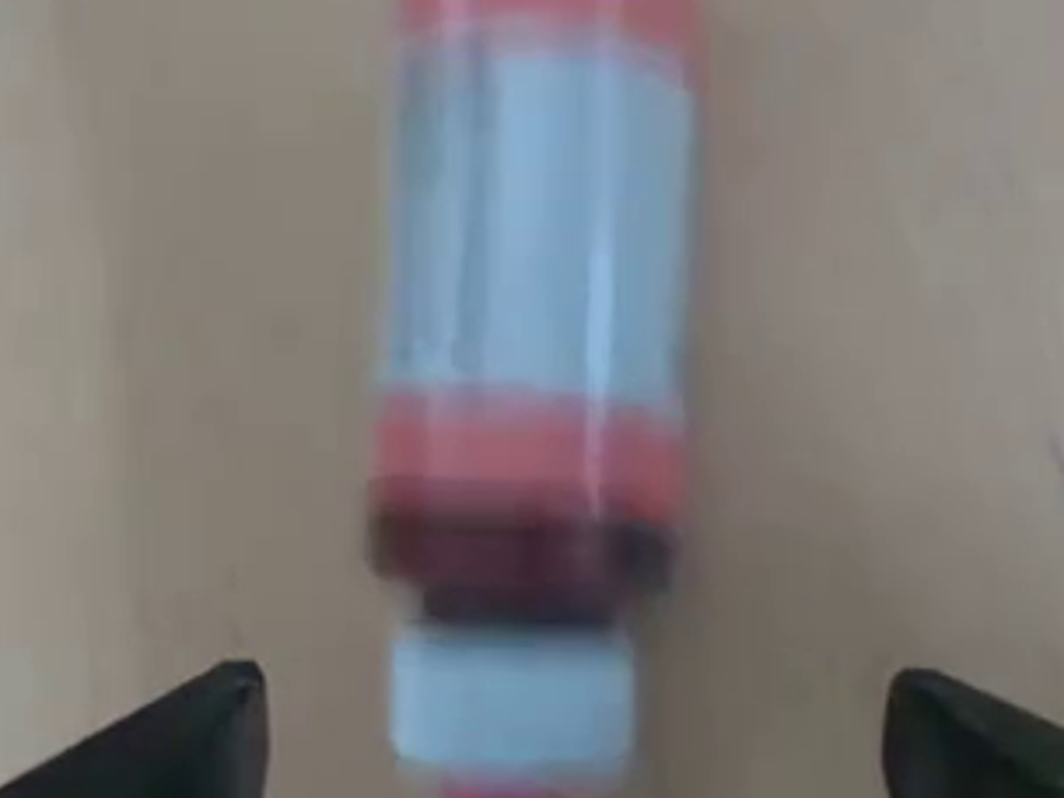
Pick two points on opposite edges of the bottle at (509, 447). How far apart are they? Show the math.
True span ≈ 3.2 cm
Opposite edges: (374, 441), (685, 455)
Span in pixels = √((685 − 374)² + (455 − 441)²) = 311 px
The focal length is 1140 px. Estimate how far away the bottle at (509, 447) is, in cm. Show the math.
Distance = focal length × true span / span in pixels = 1140 × 3.2 / 311 = 11.7 cm
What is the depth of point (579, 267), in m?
0.111
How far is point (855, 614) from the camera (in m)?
0.133
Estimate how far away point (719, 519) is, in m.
0.138
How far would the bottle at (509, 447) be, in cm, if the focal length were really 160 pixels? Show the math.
Distance = focal length × true span / span in pixels = 160 × 3.2 / 311 = 1.6 cm
